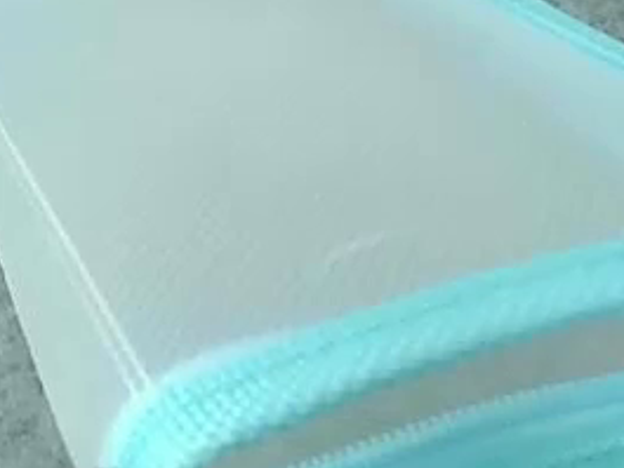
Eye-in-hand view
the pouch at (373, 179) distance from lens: 203 mm.
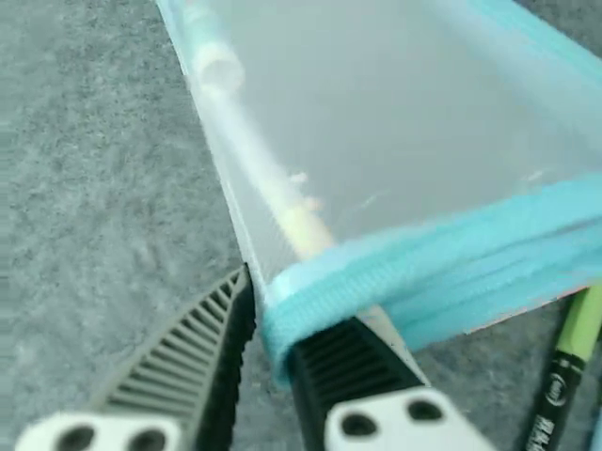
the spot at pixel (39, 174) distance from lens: 185 mm.
